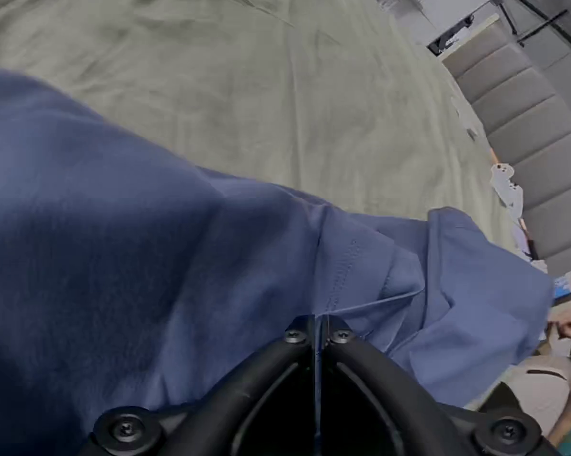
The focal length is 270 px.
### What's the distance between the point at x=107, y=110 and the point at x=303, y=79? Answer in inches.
5.4

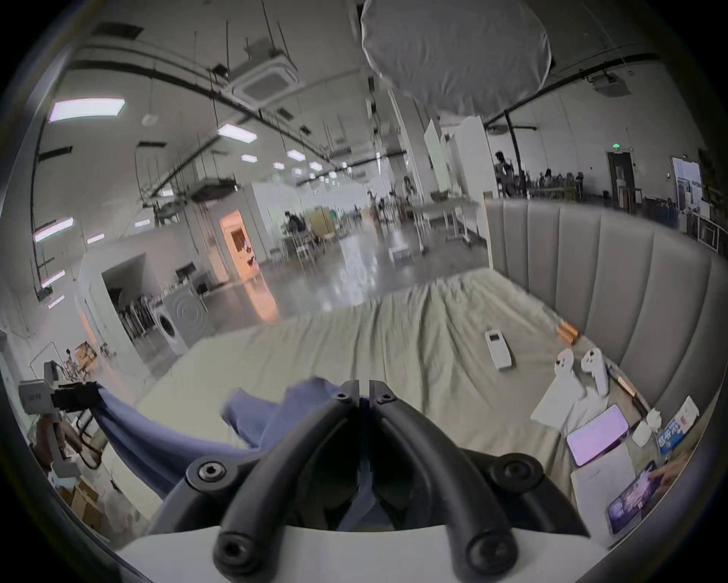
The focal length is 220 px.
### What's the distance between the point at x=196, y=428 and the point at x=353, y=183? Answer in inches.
308.6

